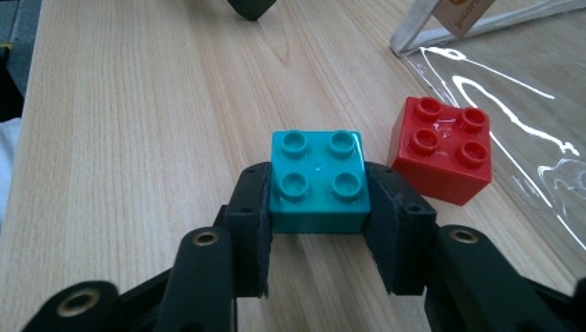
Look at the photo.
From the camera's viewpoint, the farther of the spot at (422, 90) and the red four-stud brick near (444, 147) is the spot at (422, 90).
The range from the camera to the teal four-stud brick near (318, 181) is nine centimetres.
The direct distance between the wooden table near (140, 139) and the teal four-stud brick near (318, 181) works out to eight centimetres.
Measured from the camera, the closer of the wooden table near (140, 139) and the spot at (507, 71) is the wooden table near (140, 139).
